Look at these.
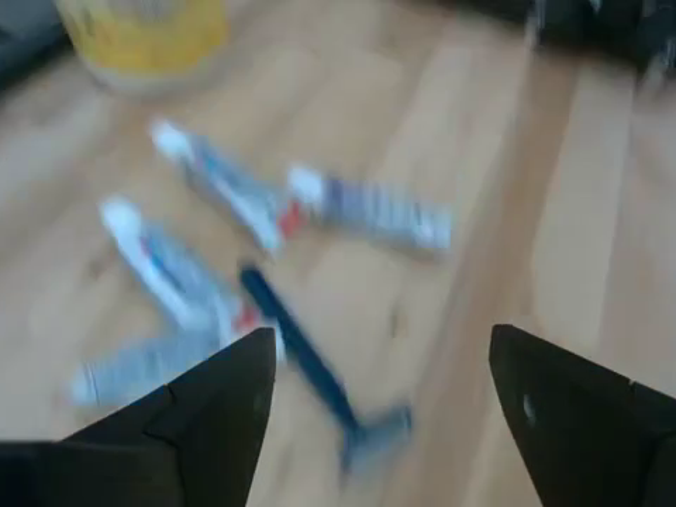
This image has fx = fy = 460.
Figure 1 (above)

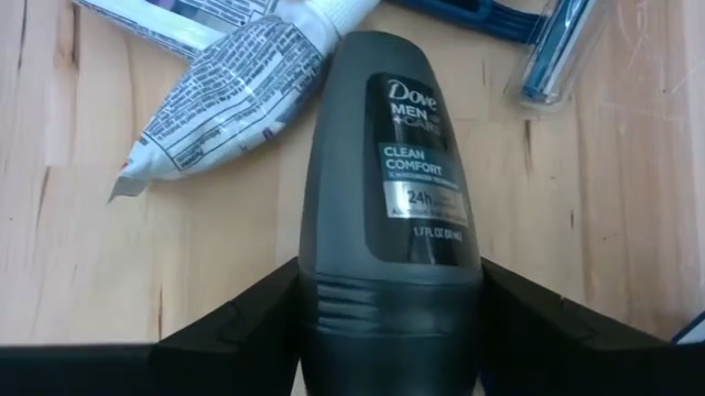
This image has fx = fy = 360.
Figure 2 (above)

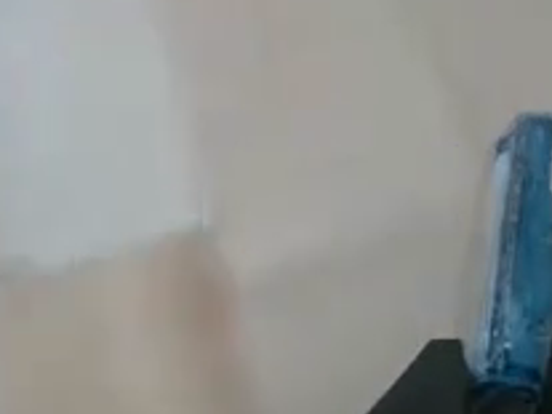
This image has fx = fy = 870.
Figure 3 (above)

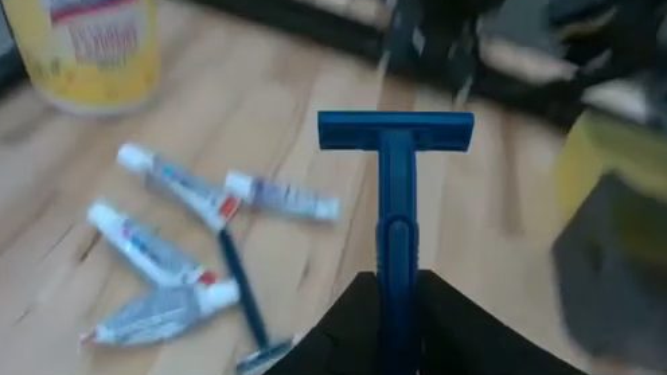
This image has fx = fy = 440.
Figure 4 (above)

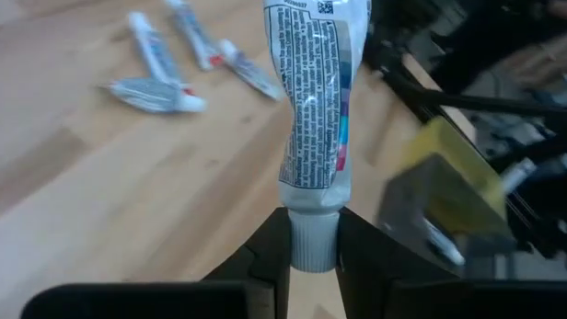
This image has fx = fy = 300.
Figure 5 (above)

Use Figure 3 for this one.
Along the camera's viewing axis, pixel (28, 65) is 0.165 metres out.
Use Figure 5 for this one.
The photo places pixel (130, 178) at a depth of 0.266 metres.
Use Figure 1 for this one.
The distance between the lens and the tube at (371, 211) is 0.259 metres.
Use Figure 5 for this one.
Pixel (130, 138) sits 0.280 metres from the camera.
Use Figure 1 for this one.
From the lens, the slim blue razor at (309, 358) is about 0.220 metres away.
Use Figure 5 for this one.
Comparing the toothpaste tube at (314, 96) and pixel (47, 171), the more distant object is pixel (47, 171).
